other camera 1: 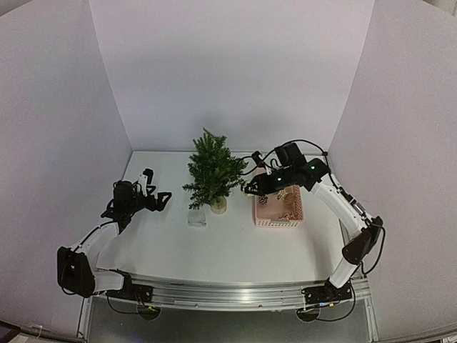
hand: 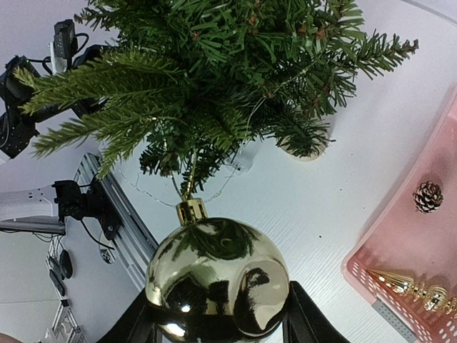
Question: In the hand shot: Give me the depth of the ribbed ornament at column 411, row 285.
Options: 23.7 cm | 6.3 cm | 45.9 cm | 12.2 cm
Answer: 23.7 cm

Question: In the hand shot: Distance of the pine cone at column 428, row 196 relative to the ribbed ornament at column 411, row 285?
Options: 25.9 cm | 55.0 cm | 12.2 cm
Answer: 12.2 cm

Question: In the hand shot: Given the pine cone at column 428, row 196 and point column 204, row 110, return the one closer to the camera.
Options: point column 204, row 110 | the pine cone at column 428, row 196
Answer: point column 204, row 110

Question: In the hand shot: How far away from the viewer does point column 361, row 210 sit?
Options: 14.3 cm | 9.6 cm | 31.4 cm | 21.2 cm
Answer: 31.4 cm

